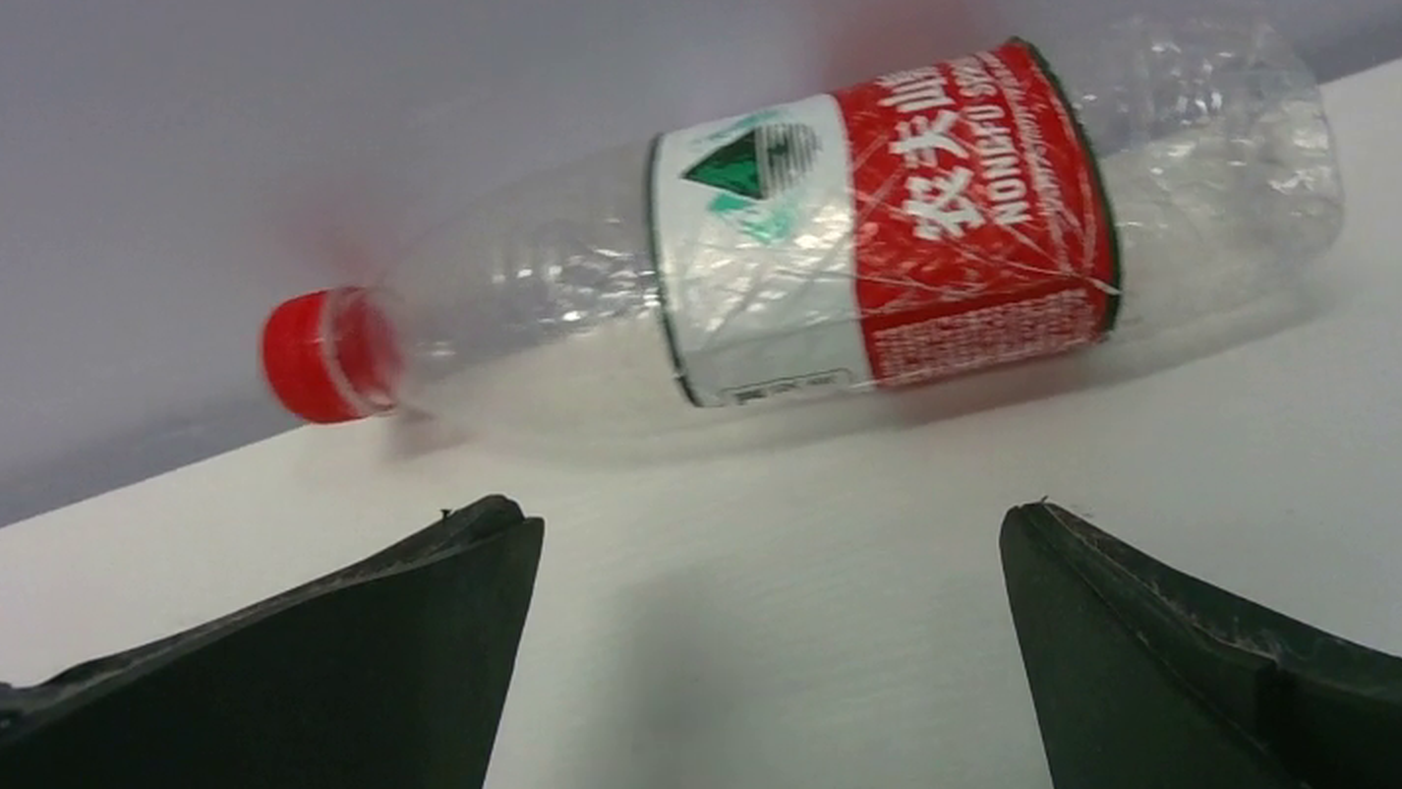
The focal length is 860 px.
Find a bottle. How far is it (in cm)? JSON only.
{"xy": [933, 225], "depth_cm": 15.2}
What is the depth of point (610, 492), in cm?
19.8
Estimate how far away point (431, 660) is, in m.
0.11
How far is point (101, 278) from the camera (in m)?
0.20
